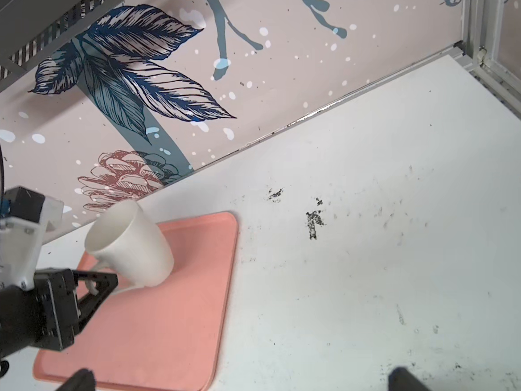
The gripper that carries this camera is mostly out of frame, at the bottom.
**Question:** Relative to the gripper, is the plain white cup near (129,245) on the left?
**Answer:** yes

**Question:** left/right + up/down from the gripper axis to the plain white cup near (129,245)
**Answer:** 134 millimeters to the left, 113 millimeters down

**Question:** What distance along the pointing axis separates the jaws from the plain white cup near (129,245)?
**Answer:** 249 millimeters

